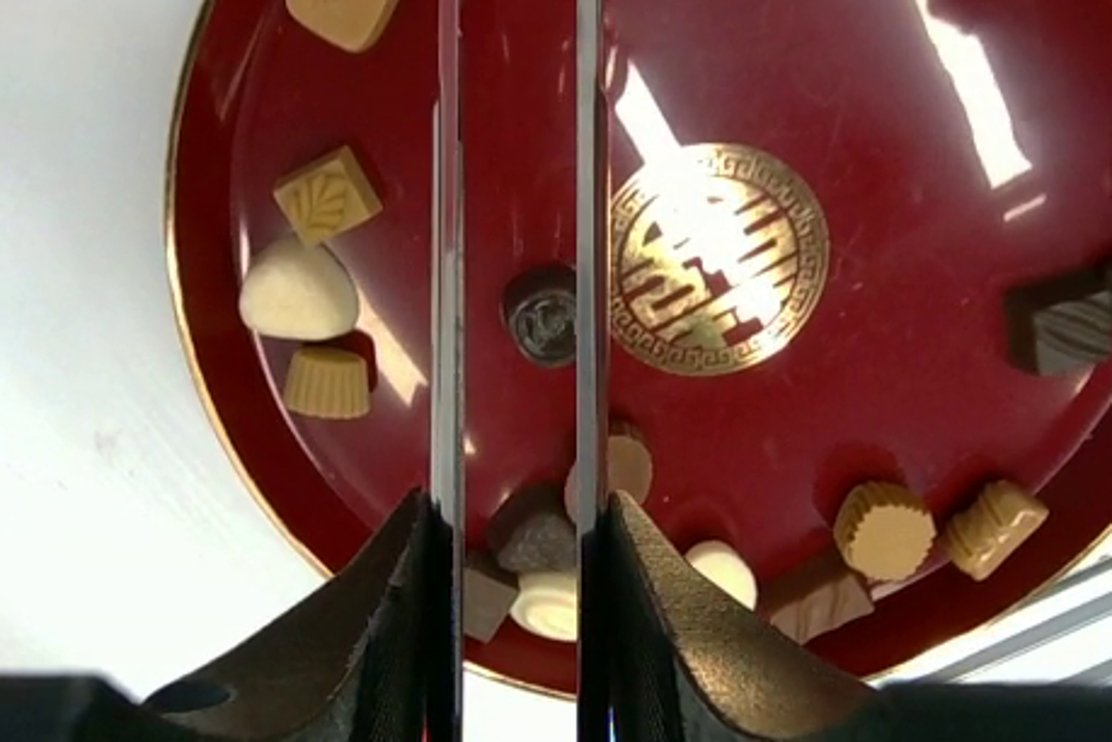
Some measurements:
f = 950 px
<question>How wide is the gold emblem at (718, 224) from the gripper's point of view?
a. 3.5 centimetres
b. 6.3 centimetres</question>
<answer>b. 6.3 centimetres</answer>
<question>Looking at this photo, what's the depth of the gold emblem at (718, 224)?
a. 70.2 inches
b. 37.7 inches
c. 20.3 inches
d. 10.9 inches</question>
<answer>d. 10.9 inches</answer>
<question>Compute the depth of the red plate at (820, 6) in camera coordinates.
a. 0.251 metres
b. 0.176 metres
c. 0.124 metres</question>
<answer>a. 0.251 metres</answer>
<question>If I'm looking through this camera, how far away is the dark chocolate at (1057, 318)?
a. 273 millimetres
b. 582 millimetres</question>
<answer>a. 273 millimetres</answer>
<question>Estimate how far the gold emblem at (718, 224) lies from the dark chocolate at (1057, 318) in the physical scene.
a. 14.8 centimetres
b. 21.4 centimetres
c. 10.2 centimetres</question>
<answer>c. 10.2 centimetres</answer>
